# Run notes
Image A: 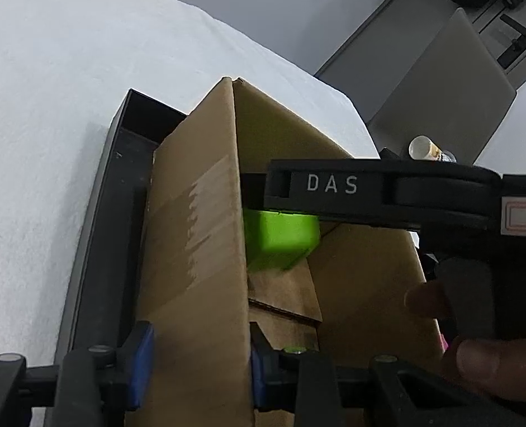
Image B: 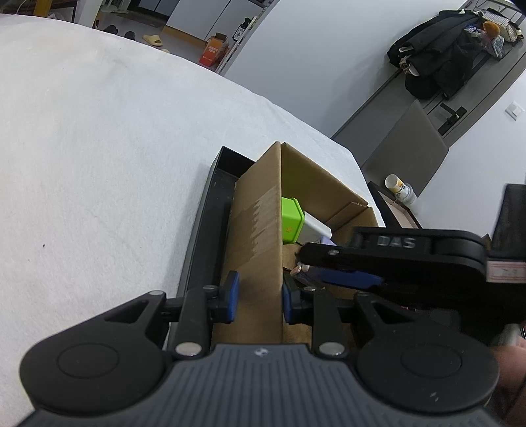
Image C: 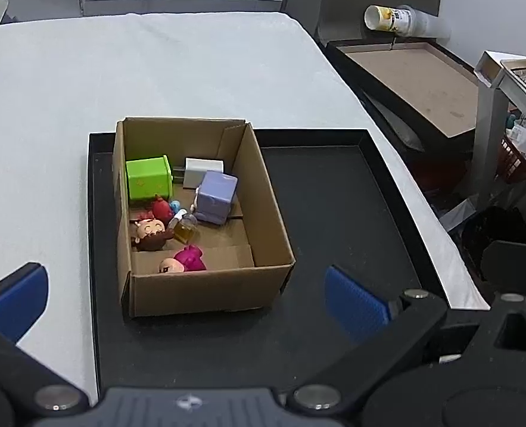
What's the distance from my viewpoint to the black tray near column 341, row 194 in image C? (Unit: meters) From the lens, the black tray near column 341, row 194 in image C is about 0.613 m away.
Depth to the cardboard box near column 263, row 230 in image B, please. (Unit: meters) Relative to the camera, the cardboard box near column 263, row 230 in image B sits at a depth of 0.174 m.
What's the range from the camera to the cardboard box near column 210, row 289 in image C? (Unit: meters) Seen from the camera, the cardboard box near column 210, row 289 in image C lies at a depth of 0.401 m.
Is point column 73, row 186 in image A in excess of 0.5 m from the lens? No
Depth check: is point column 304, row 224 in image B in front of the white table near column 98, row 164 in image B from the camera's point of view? No
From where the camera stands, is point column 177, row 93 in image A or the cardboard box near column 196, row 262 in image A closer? Of point column 177, row 93 in image A and the cardboard box near column 196, row 262 in image A, the camera is closer to the cardboard box near column 196, row 262 in image A.
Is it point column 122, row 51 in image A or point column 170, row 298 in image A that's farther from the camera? Ranking point column 122, row 51 in image A and point column 170, row 298 in image A by depth, the farther comes out as point column 122, row 51 in image A.
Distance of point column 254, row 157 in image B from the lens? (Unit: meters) Seen from the camera, point column 254, row 157 in image B lies at a depth of 0.404 m.
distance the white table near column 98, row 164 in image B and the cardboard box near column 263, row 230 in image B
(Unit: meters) Straight-line distance, the white table near column 98, row 164 in image B to the cardboard box near column 263, row 230 in image B: 0.191 m.
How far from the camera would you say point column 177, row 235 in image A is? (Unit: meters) Point column 177, row 235 in image A lies at roughly 0.188 m from the camera.
